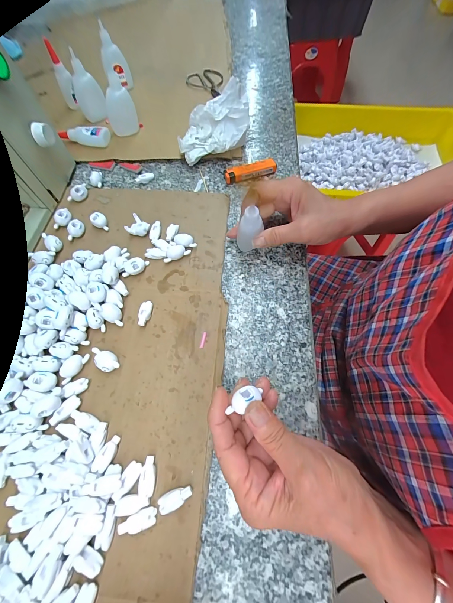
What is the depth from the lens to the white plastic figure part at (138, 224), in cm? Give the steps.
Edges: (132, 215), (149, 228)
Actual span parallel to the image plane ≈ 2.9 cm
Span in pixels = √((149 − 132)² + (228 − 215)²) = 21 px
Focal length ≈ 240 px
Depth = focal length × actual span / span in pixels = 240 × 2.9 / 21 = 33.1 cm
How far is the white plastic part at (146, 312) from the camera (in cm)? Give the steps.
Edges: (148, 300), (141, 326)
Actual span parallel to the image plane ≈ 3.1 cm
Span in pixels = √((148 − 141)² + (326 − 300)²) = 27 px
Depth = focal length × actual span / span in pixels = 240 × 3.1 / 27 = 27.6 cm
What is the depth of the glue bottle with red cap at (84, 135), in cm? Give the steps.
Edges: (58, 135), (111, 135)
Actual span parallel to the image plane ≈ 8.6 cm
Span in pixels = 111 − 58 = 53 px
Depth = focal length × actual span / span in pixels = 240 × 8.6 / 53 = 38.9 cm
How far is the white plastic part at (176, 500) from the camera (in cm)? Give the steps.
Edges: (158, 508), (192, 490)
Actual span parallel to the image plane ≈ 3.2 cm
Span in pixels = √((192 − 158)² + (508 − 490)²) = 38 px
Depth = focal length × actual span / span in pixels = 240 × 3.2 / 38 = 20.2 cm
